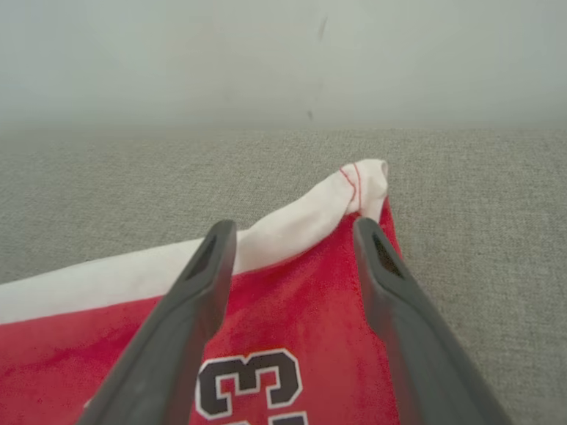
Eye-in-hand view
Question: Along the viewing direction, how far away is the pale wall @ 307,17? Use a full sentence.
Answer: The estimated depth of the pale wall @ 307,17 from the camera is 27.5 cm.

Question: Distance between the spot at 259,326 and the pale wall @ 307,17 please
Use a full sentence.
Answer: The vector from the spot at 259,326 to the pale wall @ 307,17 has a length of 24.1 cm.

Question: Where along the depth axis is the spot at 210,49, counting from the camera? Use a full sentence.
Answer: Seen from the camera, the spot at 210,49 lies at a depth of 31.8 cm.

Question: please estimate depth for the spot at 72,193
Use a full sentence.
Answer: Relative to the camera, the spot at 72,193 sits at a depth of 24.5 cm.

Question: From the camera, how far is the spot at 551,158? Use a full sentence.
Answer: Relative to the camera, the spot at 551,158 sits at a depth of 20.0 cm.

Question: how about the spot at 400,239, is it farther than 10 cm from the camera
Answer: yes

